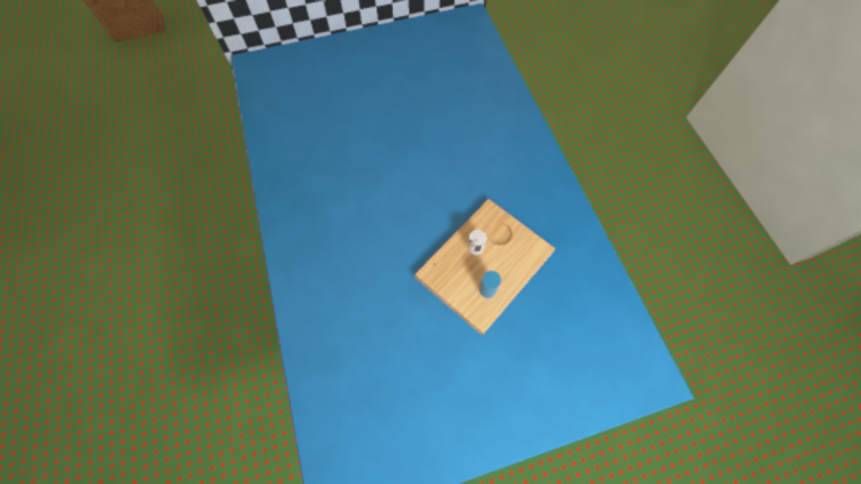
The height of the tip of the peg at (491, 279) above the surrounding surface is 5 cm.
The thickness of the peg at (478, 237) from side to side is 3 cm.
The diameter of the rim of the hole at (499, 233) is 5 cm.
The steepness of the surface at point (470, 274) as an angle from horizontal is 0 deg.
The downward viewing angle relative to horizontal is 65 deg.
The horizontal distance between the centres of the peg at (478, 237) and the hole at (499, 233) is 5 cm.
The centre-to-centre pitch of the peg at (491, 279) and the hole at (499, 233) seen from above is 11 cm.
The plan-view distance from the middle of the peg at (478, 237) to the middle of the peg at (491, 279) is 8 cm.
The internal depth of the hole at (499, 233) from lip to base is 1 cm.
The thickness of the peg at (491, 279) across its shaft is 3 cm.
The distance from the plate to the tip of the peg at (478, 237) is 4 cm.
